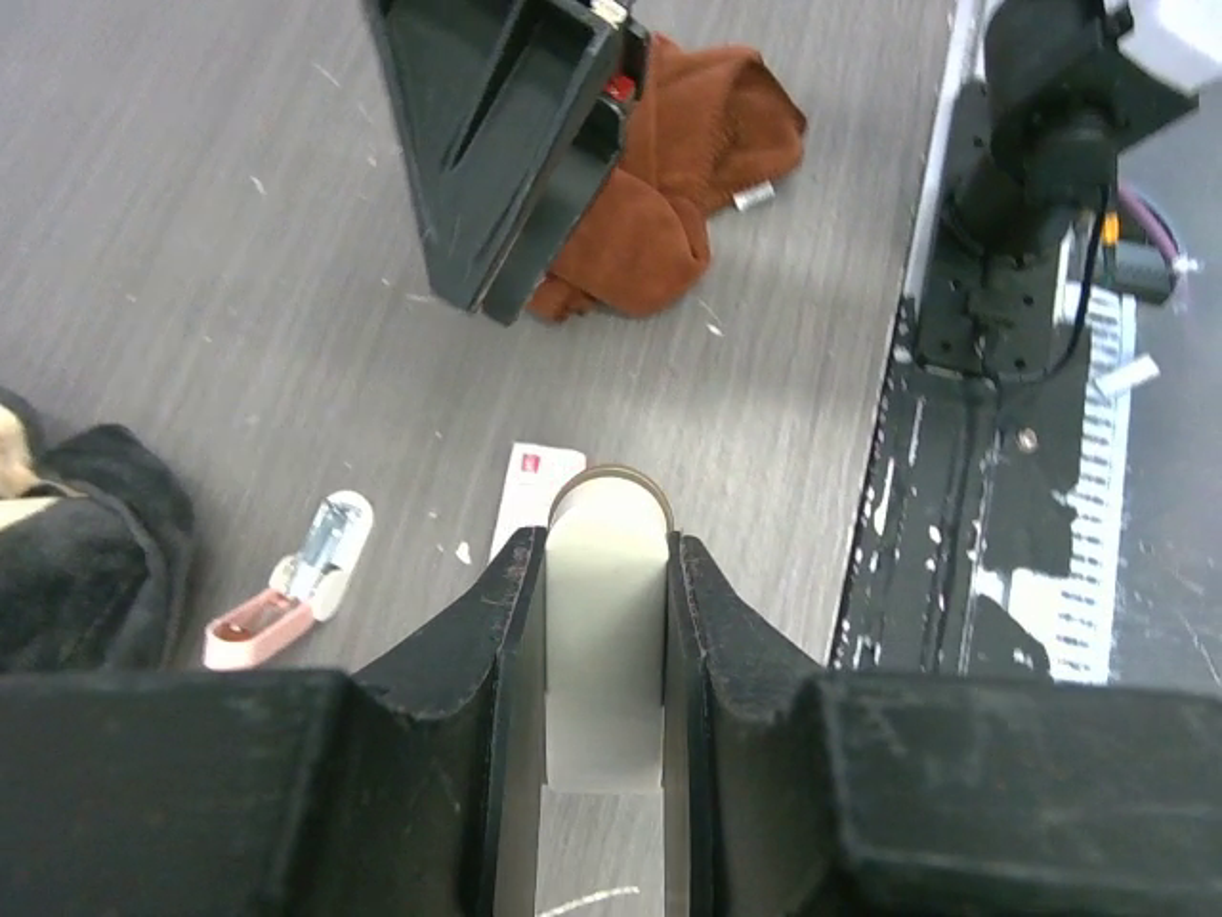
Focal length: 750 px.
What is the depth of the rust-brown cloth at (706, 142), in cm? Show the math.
Real size ~ 16.7 cm
Edges: (627, 314), (750, 49)
Size in pixels = sqrt((750 - 627)**2 + (314 - 49)**2) = 292 px
Distance from the camera = focal length * real size / size in pixels = 750 * 16.7 / 292 = 42.9 cm
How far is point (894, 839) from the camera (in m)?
0.04
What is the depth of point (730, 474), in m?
0.40
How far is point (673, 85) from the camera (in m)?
0.40
